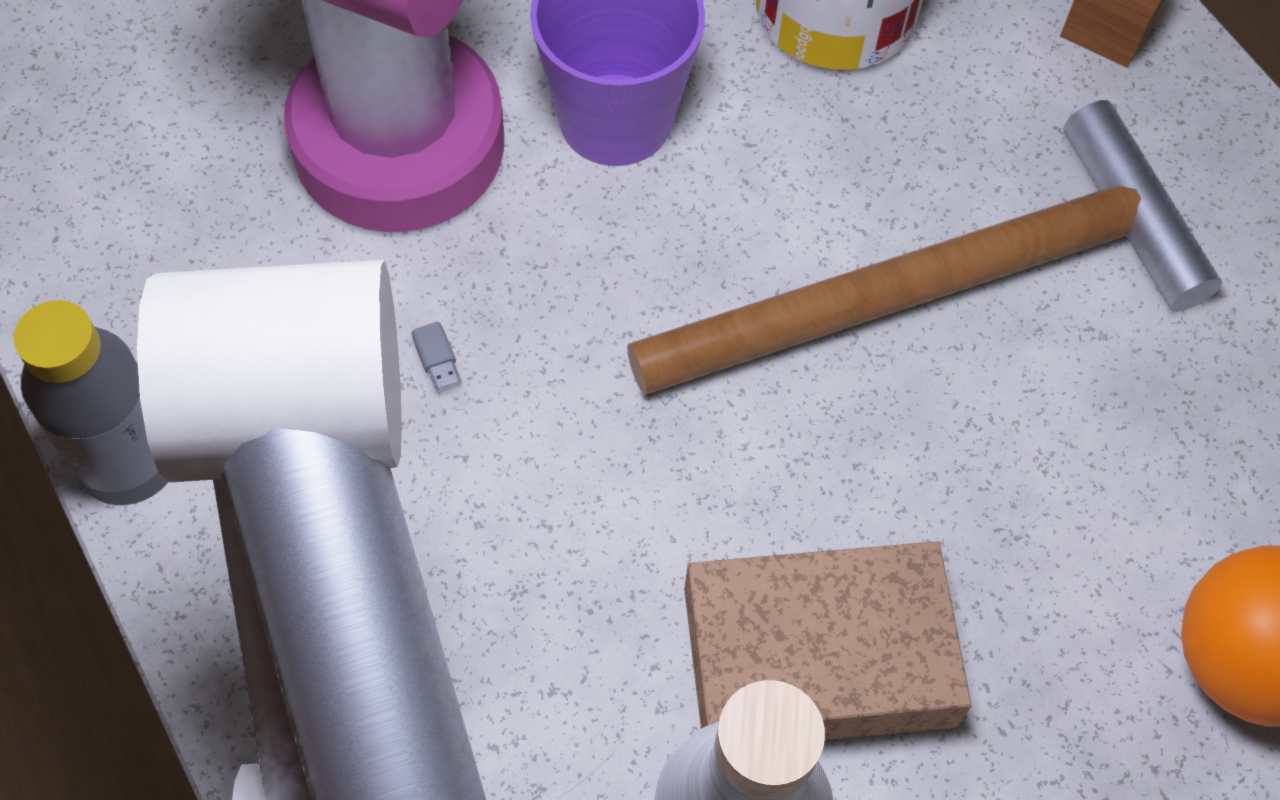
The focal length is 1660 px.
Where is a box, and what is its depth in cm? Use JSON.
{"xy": [832, 635], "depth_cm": 68.8}
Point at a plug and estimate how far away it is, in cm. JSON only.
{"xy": [436, 356], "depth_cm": 77.1}
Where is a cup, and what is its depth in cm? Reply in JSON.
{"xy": [616, 53], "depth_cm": 84.0}
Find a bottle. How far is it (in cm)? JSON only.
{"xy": [87, 401], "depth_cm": 66.4}
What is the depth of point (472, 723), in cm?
70.2
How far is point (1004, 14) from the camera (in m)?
0.881
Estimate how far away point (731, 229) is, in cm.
81.6
